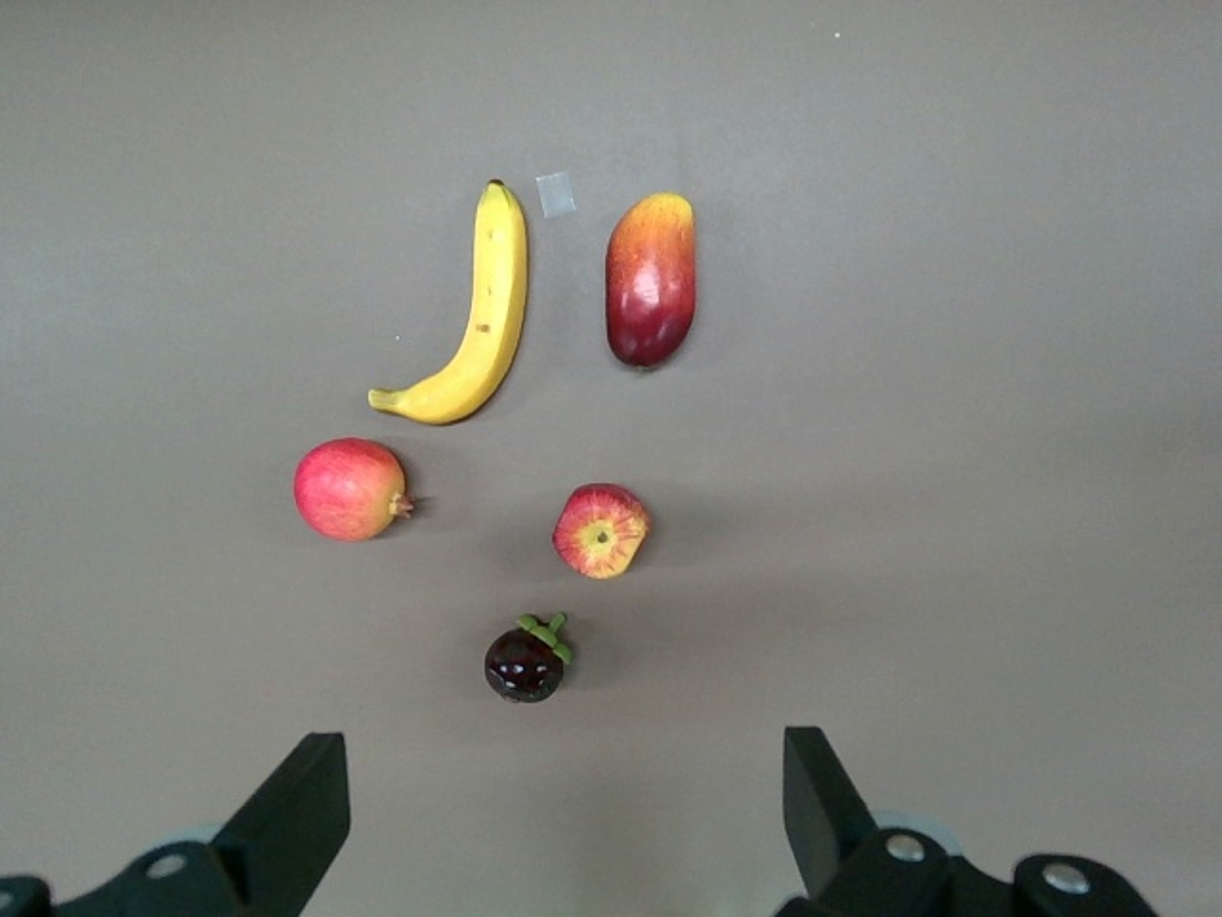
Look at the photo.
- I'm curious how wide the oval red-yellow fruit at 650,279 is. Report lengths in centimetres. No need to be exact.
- I'd estimate 6 cm.
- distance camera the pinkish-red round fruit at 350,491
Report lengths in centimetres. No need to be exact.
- The camera is 52 cm from the pinkish-red round fruit at 350,491.
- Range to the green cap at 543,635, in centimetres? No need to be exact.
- 57 cm, roughly.
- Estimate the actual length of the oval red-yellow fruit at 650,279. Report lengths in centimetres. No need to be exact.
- Somewhere around 11 cm.
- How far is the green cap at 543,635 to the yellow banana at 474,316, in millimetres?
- Looks like 245 mm.
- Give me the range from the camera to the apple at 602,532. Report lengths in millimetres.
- Maybe 528 mm.
